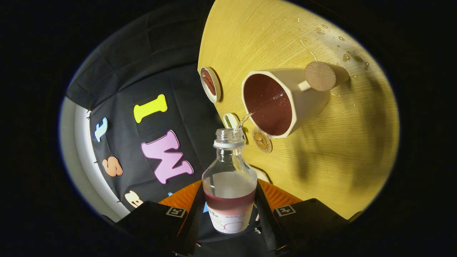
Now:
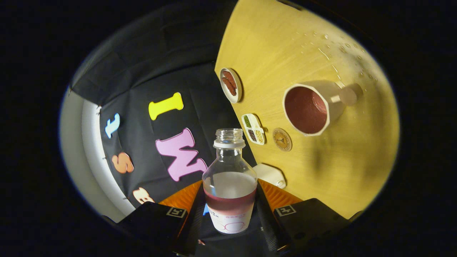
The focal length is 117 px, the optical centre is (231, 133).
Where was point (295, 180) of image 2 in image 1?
[280, 182]
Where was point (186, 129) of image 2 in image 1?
[170, 131]
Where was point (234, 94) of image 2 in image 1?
[214, 93]
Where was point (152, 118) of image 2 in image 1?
[138, 121]
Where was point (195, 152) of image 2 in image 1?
[180, 154]
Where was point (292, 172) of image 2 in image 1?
[276, 174]
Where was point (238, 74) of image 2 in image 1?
[216, 73]
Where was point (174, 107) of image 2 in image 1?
[158, 110]
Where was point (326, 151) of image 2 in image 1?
[309, 152]
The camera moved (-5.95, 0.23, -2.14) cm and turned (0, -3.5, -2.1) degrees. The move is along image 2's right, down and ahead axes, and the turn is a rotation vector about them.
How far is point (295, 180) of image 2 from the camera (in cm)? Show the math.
Match in image 1: (280, 182)
Lens distortion: too large to triangulate
Estimated depth ≈ 37.7 cm
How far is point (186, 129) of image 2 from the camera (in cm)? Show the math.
Match in image 1: (170, 131)
Lens distortion: too large to triangulate
Estimated depth ≈ 73.2 cm
